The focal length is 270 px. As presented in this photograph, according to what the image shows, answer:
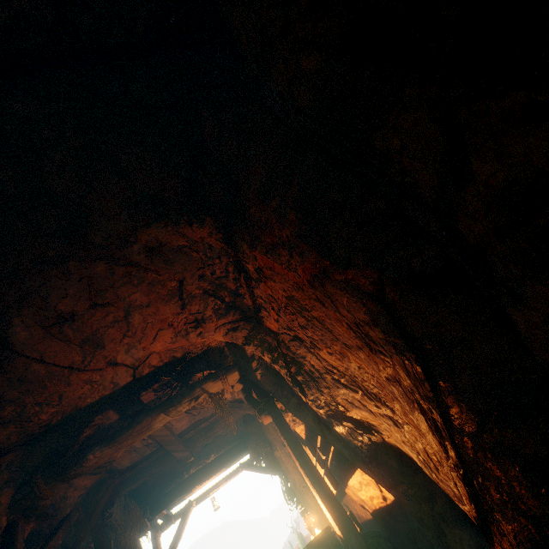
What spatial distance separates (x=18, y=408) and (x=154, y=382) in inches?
79.2

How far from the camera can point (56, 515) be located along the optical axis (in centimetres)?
496

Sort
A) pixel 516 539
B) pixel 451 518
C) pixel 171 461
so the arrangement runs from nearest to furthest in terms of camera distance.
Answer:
pixel 516 539
pixel 451 518
pixel 171 461

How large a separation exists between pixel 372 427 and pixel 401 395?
192 cm

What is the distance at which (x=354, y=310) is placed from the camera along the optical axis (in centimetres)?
162

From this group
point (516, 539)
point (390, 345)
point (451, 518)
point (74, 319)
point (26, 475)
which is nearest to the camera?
point (516, 539)

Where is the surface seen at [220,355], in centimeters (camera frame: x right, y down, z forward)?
(-110, 163, 553)

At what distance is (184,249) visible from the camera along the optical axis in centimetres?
423

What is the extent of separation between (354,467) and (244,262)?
12.9ft

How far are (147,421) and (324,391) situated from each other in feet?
10.7

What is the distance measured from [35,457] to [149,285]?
3.48m

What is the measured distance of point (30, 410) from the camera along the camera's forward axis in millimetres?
4082

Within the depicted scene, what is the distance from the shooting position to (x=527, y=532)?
840 millimetres

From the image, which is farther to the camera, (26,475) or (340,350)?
(26,475)

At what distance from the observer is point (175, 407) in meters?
4.93

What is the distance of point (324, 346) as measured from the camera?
2.90 m

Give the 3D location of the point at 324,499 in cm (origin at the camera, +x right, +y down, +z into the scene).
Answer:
(73, 328, 400)

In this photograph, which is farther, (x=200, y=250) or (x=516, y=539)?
(x=200, y=250)

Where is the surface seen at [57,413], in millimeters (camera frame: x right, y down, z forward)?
(-3556, 2265, 4488)

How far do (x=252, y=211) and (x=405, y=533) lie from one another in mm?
5224

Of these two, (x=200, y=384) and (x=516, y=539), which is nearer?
(x=516, y=539)

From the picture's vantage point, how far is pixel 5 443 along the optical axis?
155 inches

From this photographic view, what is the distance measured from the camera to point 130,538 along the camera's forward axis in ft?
20.2
